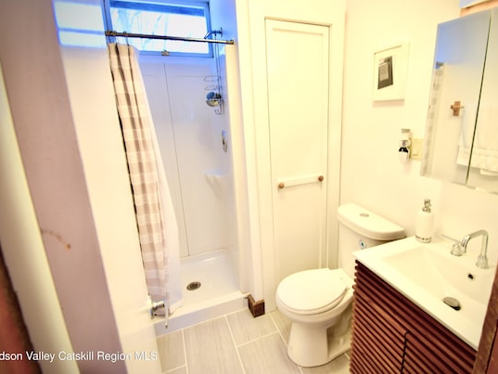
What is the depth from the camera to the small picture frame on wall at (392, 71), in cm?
144.5
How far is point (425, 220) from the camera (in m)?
1.250
